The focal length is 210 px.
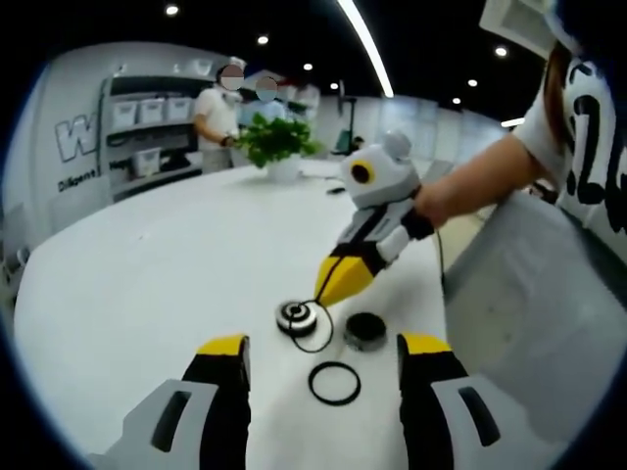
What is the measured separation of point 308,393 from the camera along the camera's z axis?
5.52 inches

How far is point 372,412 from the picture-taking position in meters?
0.123

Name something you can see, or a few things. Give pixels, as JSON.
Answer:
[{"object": "loose rubber ring", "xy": [333, 383]}]

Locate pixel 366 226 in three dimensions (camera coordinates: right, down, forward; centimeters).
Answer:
(5.1, -1.5, 22.1)

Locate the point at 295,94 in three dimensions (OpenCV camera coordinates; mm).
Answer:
(-481, -2901, 3372)

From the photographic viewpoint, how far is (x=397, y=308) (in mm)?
238

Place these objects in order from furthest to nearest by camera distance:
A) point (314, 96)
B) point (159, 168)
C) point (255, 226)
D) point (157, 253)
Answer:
point (314, 96), point (159, 168), point (255, 226), point (157, 253)

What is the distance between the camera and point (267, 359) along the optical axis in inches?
6.59

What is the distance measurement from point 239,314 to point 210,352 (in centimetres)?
14.4

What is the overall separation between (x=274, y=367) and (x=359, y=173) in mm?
211

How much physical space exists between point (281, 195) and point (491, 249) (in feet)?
1.992

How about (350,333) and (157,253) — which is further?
(157,253)

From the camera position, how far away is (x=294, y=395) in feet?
0.451

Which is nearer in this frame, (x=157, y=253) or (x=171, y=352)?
(x=171, y=352)

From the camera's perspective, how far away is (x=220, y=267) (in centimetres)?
29.0

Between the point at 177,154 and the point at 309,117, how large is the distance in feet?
10.275

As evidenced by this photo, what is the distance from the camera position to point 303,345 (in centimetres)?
18.7

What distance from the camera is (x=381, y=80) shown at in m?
3.414
